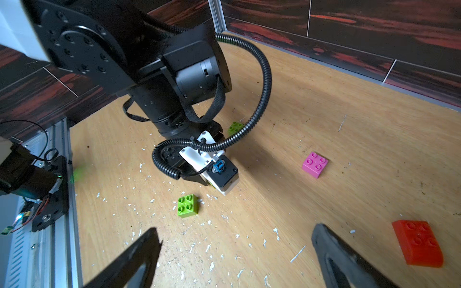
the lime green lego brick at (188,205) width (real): 1.4 in
